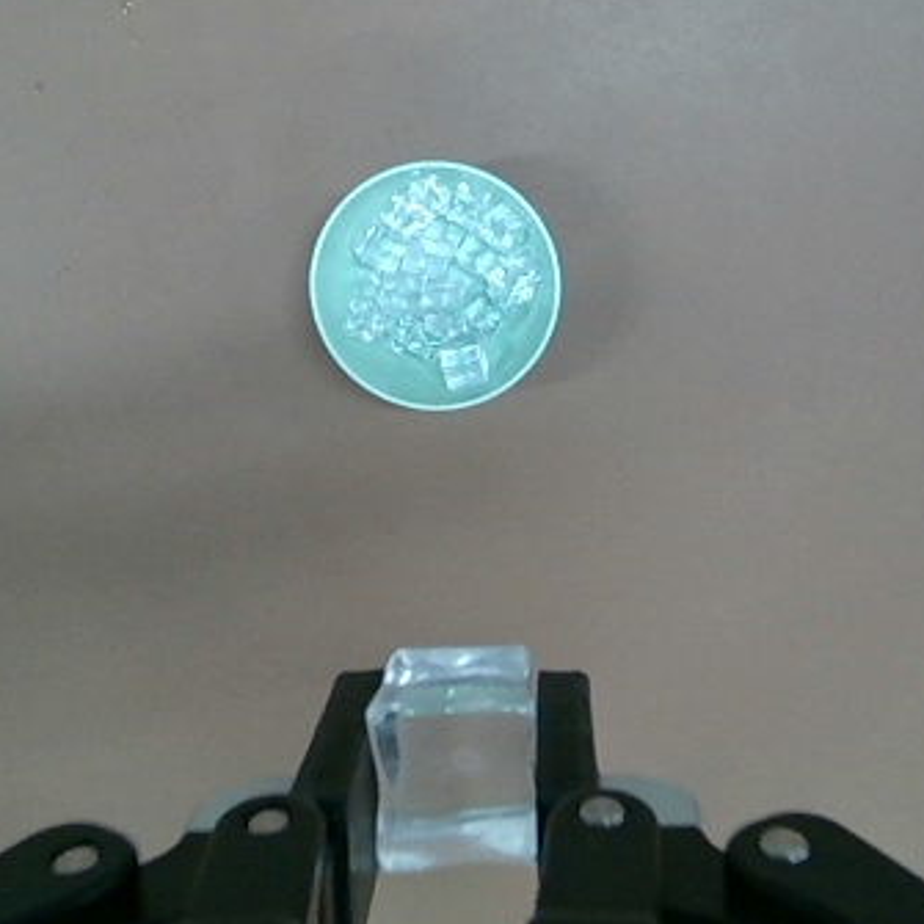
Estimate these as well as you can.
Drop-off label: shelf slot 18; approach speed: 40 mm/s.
Question: Please work out how wide the ice at x=439, y=282 is.
Answer: around 9.5 cm

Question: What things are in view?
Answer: A bowl, clear cubes and a black gripper.

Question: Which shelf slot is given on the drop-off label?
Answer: Shelf slot 18.

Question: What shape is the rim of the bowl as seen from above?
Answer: The rim of the bowl is round.

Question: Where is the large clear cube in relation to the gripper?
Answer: The large clear cube is held between the gripper's black fingers.

